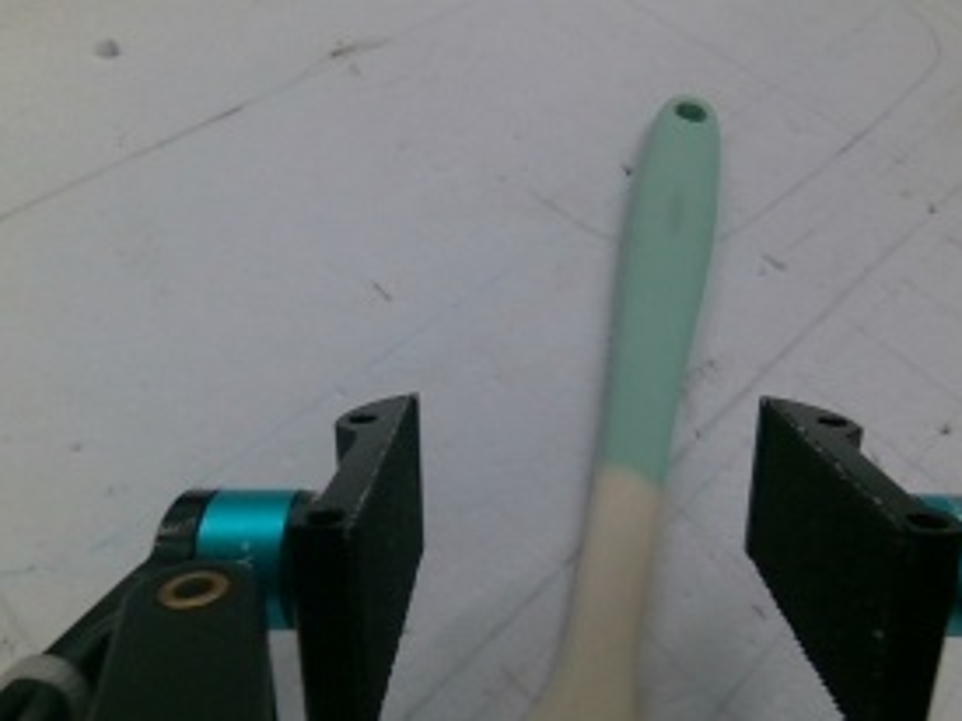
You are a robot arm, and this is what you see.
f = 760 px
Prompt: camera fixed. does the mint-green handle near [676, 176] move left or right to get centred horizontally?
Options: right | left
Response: left

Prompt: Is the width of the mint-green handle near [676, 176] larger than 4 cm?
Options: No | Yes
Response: No

